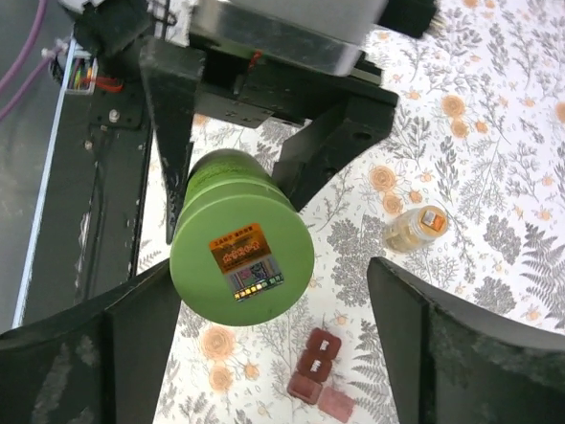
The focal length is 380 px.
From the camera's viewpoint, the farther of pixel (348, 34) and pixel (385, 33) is pixel (385, 33).
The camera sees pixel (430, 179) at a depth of 57 cm.
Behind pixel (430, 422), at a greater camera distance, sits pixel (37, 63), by 44 cm.
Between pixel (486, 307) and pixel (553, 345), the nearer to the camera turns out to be pixel (553, 345).
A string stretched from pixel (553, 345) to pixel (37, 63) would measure 66 cm.
